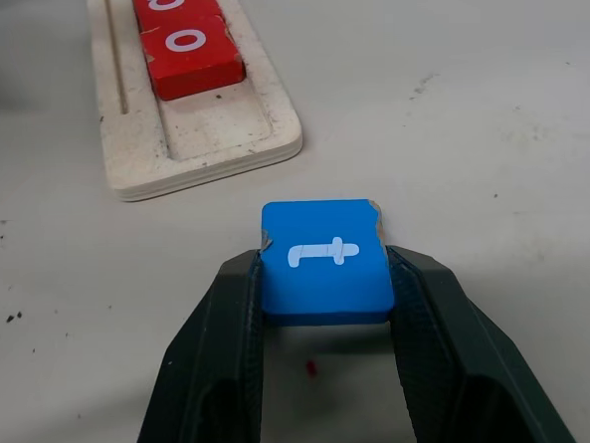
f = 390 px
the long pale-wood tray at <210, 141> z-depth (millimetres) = 124
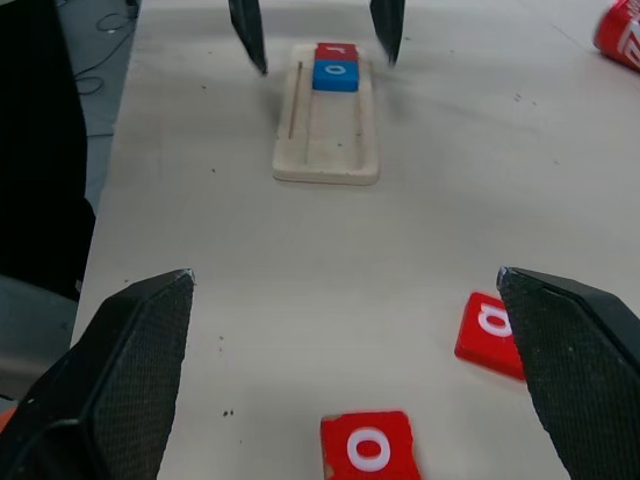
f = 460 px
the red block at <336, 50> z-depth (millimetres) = 341
